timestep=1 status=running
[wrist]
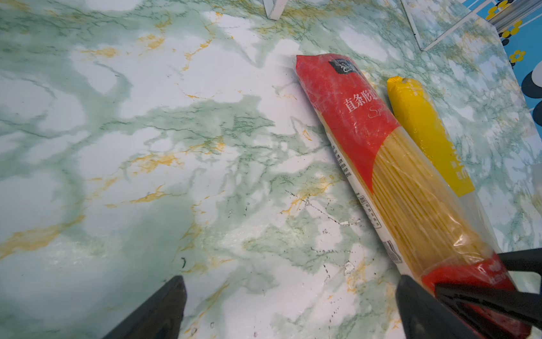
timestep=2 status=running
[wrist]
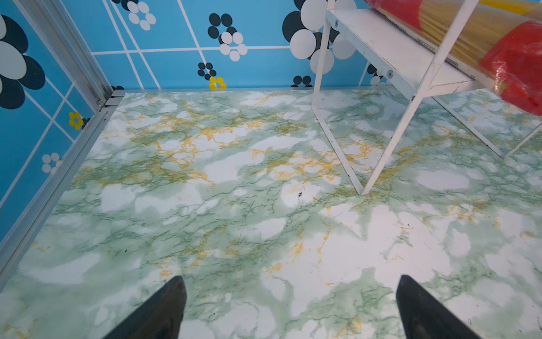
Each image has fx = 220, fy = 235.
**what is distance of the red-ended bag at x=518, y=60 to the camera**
0.158 m

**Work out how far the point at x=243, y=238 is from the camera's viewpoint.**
0.273 m

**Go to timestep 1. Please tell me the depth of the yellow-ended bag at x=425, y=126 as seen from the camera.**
0.241 m

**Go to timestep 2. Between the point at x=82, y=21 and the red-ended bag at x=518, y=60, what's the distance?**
0.614 m

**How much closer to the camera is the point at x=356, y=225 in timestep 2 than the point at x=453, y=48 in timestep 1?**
0.113 m

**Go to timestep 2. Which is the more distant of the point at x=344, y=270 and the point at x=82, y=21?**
the point at x=82, y=21

